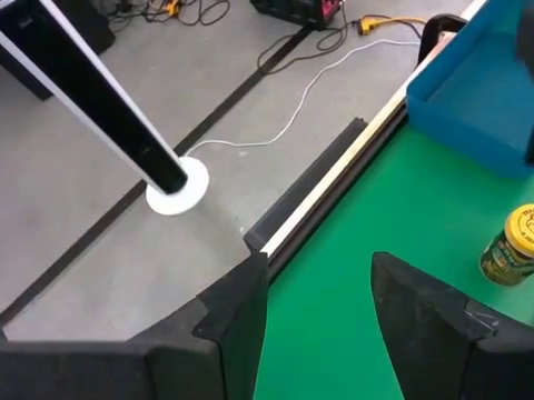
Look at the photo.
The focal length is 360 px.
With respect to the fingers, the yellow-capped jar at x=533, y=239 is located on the right.
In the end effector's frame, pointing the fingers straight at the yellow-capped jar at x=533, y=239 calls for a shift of 20.2 cm to the right and 7.9 cm down.
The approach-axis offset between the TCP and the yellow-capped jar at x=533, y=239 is 18.4 cm.
